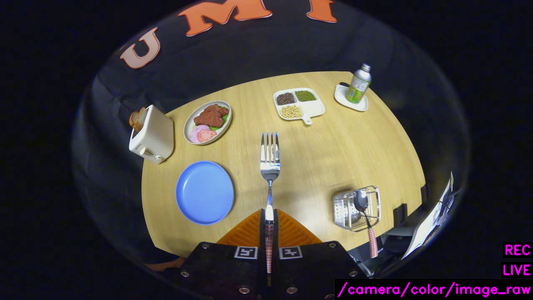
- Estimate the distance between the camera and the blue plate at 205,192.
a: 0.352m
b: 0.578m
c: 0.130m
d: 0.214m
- a
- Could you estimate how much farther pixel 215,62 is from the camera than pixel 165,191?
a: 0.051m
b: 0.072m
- b
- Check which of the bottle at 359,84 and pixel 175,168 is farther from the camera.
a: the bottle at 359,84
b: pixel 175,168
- b
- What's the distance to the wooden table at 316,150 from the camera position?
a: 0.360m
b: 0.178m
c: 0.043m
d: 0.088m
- a
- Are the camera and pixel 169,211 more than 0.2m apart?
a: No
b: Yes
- b
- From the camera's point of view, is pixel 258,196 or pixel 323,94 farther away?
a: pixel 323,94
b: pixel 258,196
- a
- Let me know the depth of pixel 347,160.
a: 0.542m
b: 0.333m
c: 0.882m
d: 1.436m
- b
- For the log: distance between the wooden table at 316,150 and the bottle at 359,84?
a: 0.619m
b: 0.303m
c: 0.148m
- b
